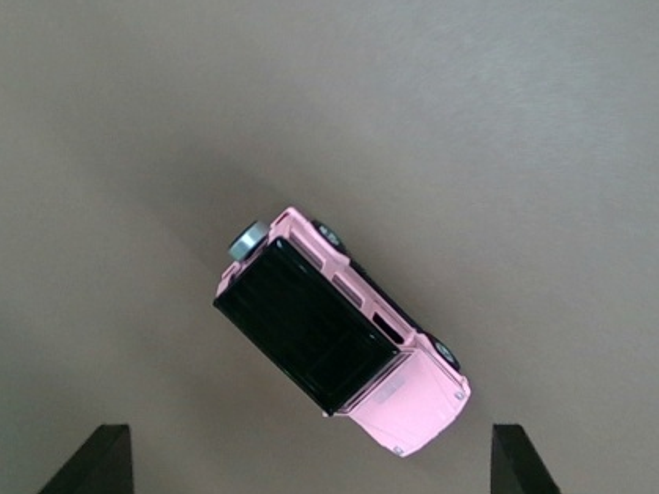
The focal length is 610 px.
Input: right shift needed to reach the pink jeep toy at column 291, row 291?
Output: No
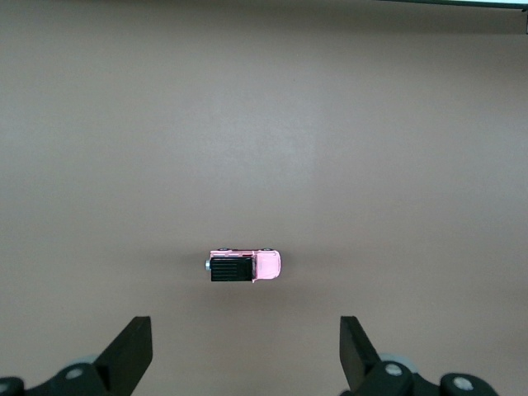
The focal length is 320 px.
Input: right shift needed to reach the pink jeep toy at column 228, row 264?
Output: No
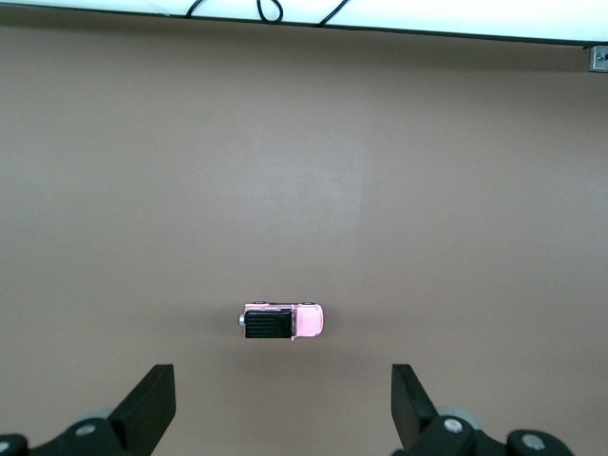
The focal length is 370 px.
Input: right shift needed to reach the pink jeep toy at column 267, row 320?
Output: No
